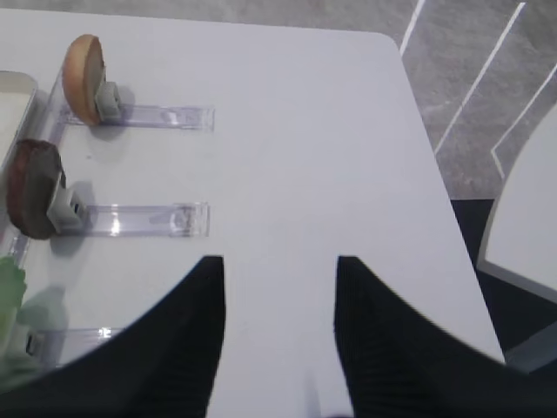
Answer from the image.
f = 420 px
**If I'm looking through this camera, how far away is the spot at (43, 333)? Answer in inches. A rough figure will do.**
14 inches

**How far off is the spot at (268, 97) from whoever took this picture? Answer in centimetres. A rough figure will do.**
56 centimetres

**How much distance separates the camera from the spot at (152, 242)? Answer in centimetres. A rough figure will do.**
42 centimetres

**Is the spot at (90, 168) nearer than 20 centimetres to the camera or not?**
no

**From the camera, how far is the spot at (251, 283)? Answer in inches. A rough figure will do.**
16 inches

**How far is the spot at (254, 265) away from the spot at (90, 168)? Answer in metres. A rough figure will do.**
0.21 metres

